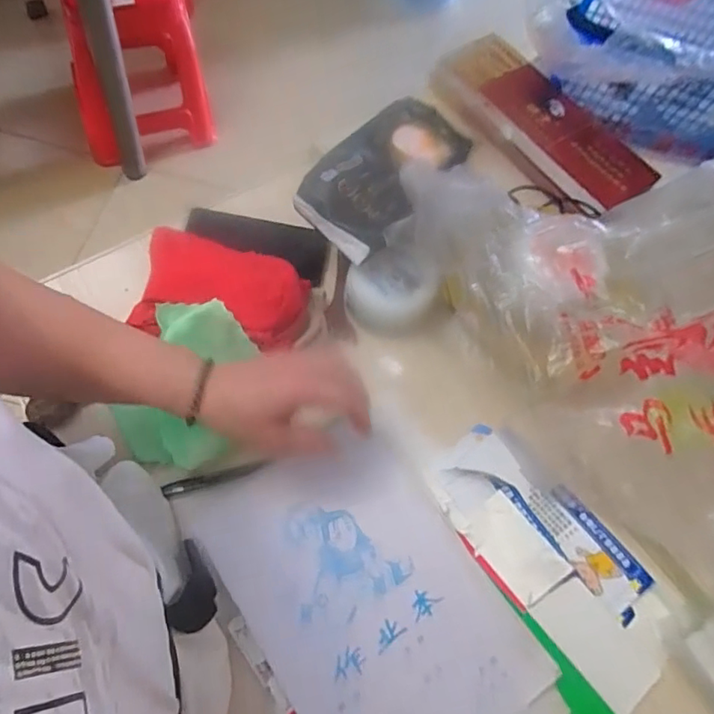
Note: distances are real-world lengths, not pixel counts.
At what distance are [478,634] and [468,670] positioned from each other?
2.9cm

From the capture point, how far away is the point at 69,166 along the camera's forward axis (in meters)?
1.588

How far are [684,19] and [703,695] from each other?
0.757 m

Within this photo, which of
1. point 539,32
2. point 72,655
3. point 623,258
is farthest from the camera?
point 539,32

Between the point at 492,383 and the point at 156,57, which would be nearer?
the point at 492,383

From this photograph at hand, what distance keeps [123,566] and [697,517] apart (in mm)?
432

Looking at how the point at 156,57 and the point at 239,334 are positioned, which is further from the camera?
the point at 156,57

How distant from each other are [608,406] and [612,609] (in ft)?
0.662

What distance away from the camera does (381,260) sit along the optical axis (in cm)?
54.9

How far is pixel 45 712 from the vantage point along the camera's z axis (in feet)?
0.623

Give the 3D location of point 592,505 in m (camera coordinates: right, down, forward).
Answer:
(0.207, 0.133, 0.536)

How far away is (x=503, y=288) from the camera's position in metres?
0.451

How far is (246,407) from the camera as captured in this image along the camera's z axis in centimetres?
39.4

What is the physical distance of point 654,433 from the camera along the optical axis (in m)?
0.437

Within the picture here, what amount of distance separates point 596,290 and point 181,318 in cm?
36.8

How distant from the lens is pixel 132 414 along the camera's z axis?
499mm

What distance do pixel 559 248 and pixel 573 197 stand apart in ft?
0.479

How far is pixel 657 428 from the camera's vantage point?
0.439 m

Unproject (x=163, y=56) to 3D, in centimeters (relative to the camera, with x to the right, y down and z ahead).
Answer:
(-78.5, -121.3, 205.3)

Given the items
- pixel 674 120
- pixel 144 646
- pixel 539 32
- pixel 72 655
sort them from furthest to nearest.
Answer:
pixel 674 120
pixel 539 32
pixel 144 646
pixel 72 655

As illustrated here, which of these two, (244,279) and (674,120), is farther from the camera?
(674,120)

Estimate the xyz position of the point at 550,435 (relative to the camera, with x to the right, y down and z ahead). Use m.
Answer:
(0.153, 0.063, 0.475)

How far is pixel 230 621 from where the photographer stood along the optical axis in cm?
45.5
